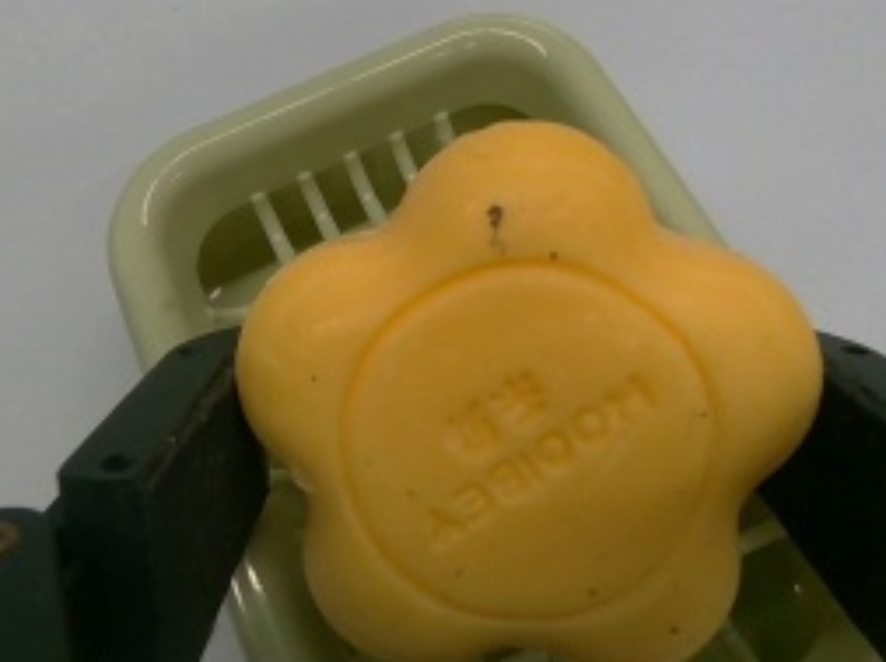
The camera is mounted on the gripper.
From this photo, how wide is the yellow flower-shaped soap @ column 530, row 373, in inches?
About 2.0 in.
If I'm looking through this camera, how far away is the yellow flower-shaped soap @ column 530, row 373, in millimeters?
About 67 mm.
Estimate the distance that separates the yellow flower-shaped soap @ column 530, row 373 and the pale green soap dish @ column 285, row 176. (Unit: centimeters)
About 7.7 cm.
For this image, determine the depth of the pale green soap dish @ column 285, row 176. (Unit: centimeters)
About 12.9 cm.
